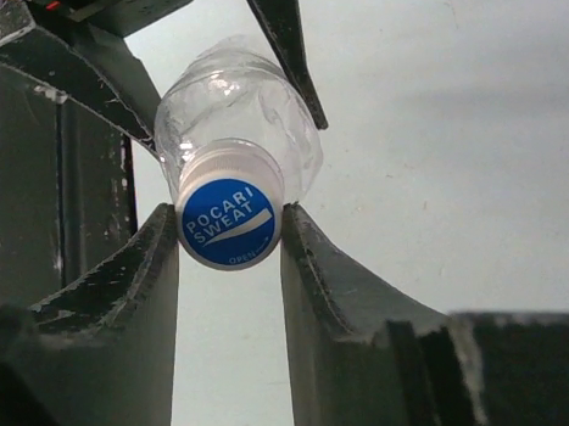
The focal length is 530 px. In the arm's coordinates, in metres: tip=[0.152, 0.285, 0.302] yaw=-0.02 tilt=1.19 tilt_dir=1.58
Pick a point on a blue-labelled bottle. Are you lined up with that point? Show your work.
Blue-labelled bottle: at (219, 155)
Where the gripper would land if lowered vertically: (230, 213)
Error right in the image ≈ -0.001 m
Error up in the image ≈ 0.014 m
Image right, in the arm's axes = (cos(yaw), sin(yaw)) = (cos(-0.02), sin(-0.02)) = (1.000, -0.020)
Image up, in the arm's axes = (-sin(yaw), cos(yaw)) = (0.020, 1.000)
Move = error right × image right + error up × image up = -0.001 × (1.000, -0.020) + 0.014 × (0.020, 1.000) = (-0.001, 0.014) m
Target = tip + move = (0.152, 0.285) + (-0.001, 0.014) = (0.151, 0.299) m
Length of the move = √((-0.001)² + 0.014²) = 0.014 m
Lined up (within 0.02 m)? 0.014 < 0.02, so yes
